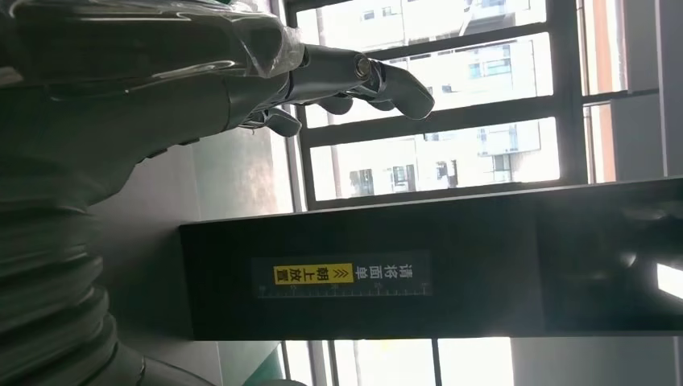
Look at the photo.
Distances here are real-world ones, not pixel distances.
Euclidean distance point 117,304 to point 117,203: 10 centimeters.
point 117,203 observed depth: 36 centimeters.
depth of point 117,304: 34 centimeters.
